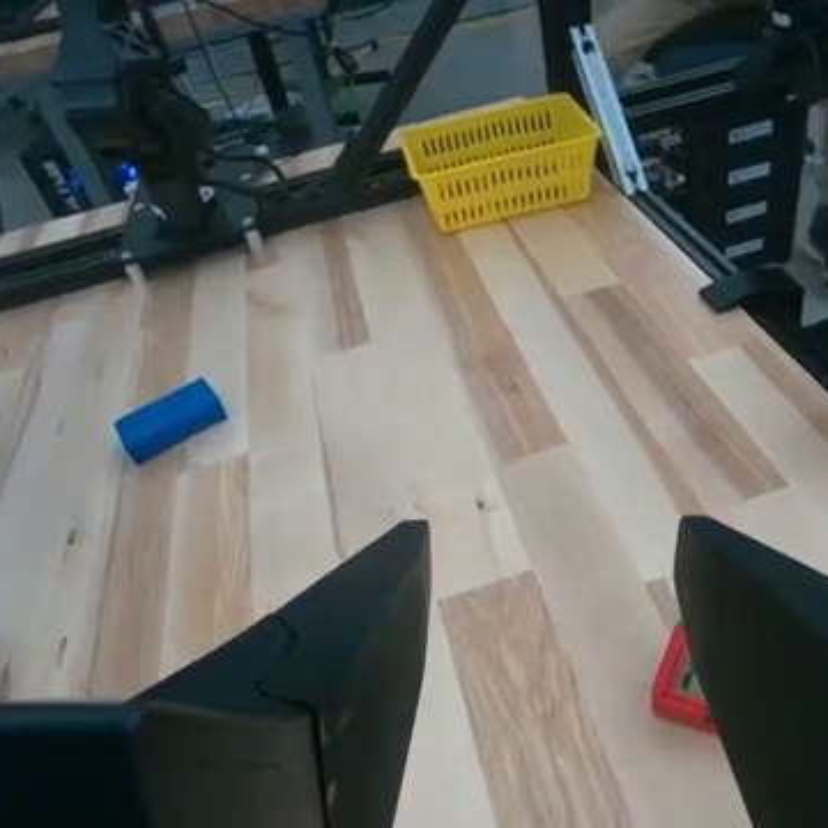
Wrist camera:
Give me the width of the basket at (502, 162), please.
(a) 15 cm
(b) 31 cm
a
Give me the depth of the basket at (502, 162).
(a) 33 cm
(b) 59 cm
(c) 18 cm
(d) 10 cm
b
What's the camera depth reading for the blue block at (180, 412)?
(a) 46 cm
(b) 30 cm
a
